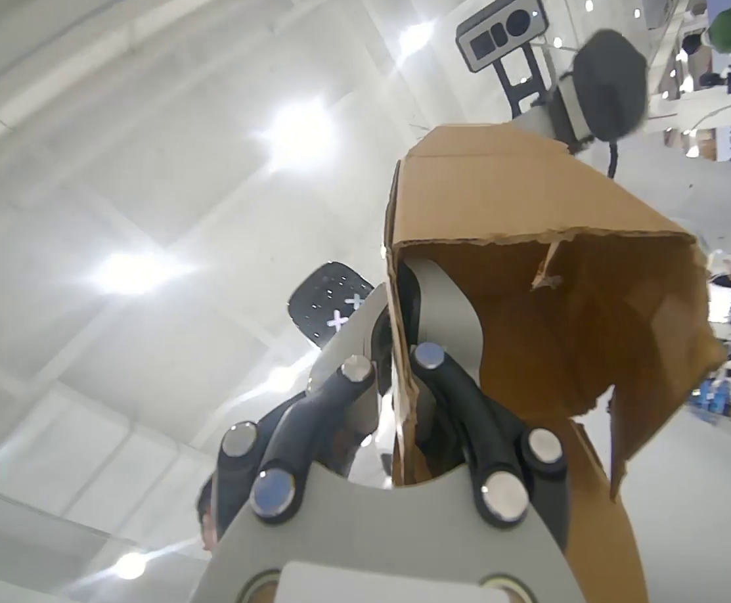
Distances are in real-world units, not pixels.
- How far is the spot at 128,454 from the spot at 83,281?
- approx 223.2 cm
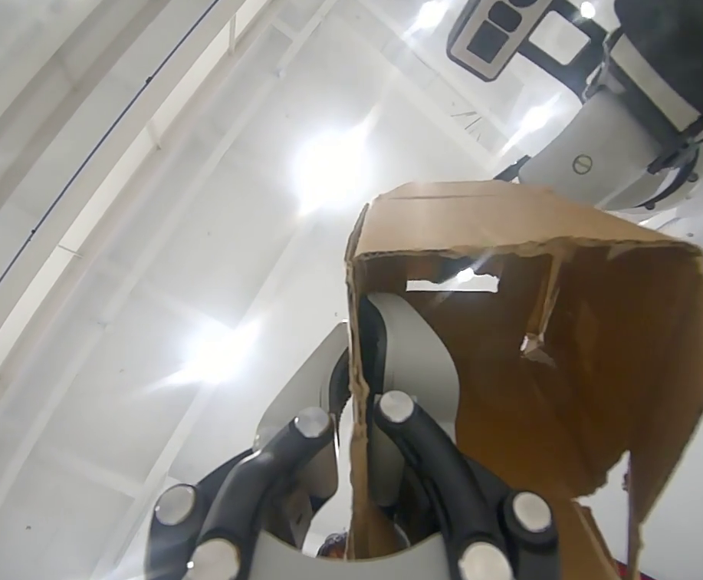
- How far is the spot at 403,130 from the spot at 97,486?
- approx 523.3 cm
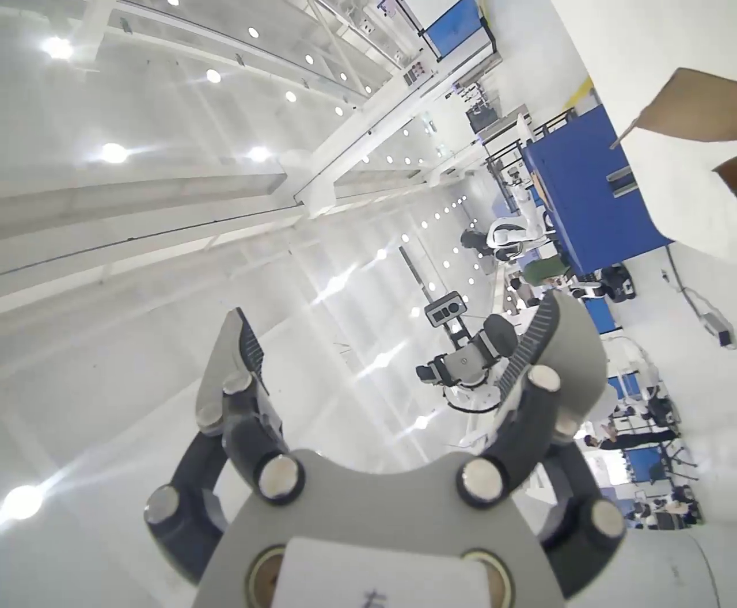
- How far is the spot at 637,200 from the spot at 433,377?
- approx 116.6 cm
